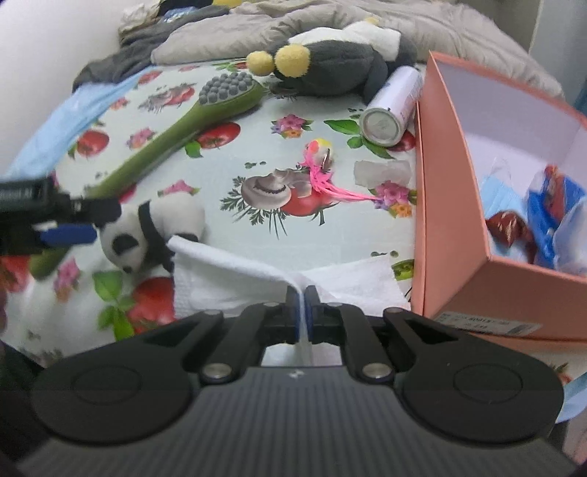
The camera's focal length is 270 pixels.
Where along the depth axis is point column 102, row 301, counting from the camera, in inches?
8.5

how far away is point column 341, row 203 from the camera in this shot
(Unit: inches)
11.1

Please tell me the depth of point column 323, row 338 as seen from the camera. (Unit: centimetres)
9.3

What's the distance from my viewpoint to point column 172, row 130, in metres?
0.344

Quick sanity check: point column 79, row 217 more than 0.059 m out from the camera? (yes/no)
yes

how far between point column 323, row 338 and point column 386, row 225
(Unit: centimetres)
19.2

